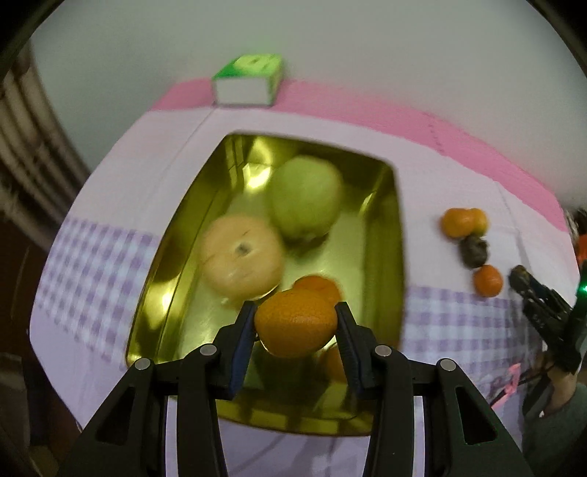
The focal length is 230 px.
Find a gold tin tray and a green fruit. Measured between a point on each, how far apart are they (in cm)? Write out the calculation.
Gold tin tray: at (180, 315), depth ~ 16.7 cm
Green fruit: at (304, 192), depth ~ 16.3 cm
Offset in the image plane ~ 14.2 cm
Depth offset = 16.7 - 16.3 = 0.4 cm
Straight-line distance = sqrt(offset in the image plane**2 + depth offset**2) = sqrt(14.2**2 + 0.4**2) = 14.2 cm
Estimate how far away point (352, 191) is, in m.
0.239
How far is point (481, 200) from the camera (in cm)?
26.7
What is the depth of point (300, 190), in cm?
16.3
